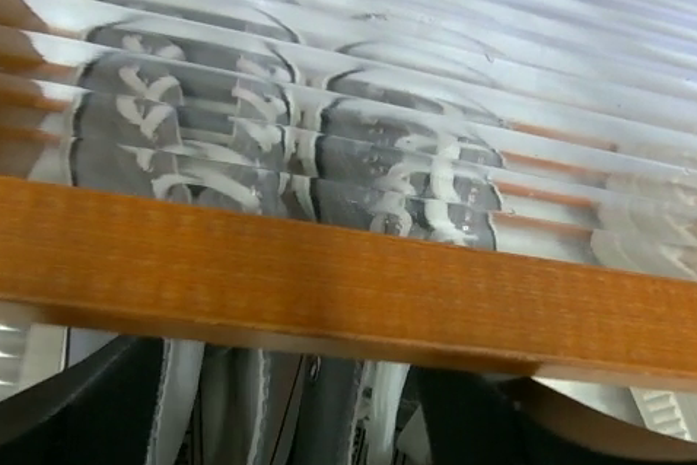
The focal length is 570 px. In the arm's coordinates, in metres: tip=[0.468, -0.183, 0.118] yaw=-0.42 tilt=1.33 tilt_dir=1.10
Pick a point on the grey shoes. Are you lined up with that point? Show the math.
Grey shoes: pixel (215, 413)
Spot straight below the gripper: (287, 338)
Gap right in the picture: about -0.014 m
Gap up in the picture: about -0.014 m
Picture right, in the arm's axes = (cos(yaw), sin(yaw)) = (cos(-0.42), sin(-0.42)) = (0.913, -0.408)
Picture up, in the arm's axes = (-sin(yaw), cos(yaw)) = (0.408, 0.913)
Move = gap right * picture right + gap up * picture up = -0.014 * (0.913, -0.408) + (-0.014) * (0.408, 0.913) = (-0.018, -0.007) m
Target = tip + move = (0.468, -0.183) + (-0.018, -0.007) = (0.450, -0.190) m
Length of the move = sqrt((-0.018)^2 + (-0.007)^2) = 0.019 m
Lined up (within 0.02 m)? 0.019 < 0.02, so yes
